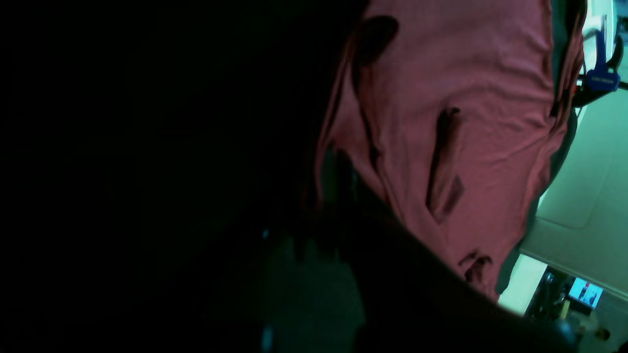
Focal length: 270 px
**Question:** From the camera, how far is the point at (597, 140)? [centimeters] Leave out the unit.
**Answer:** 71.6

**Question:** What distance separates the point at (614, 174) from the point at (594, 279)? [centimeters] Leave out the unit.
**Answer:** 27.7

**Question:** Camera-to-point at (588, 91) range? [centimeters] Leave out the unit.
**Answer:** 52.1

